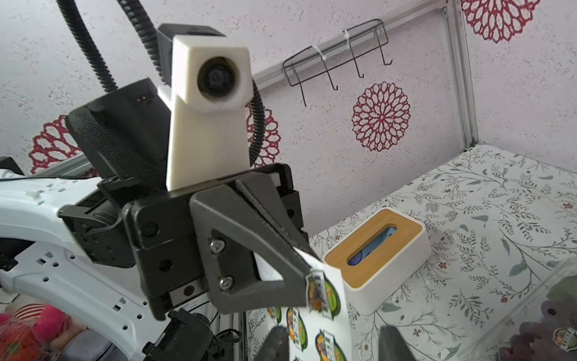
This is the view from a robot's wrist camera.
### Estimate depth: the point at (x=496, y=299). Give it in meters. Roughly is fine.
0.39

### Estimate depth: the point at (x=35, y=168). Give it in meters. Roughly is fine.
0.66

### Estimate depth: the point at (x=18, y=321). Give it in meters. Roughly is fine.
0.72

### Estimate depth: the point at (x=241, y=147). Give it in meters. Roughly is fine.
0.18

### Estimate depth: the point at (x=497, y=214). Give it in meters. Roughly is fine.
0.51

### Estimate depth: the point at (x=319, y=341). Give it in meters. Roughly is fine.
0.13

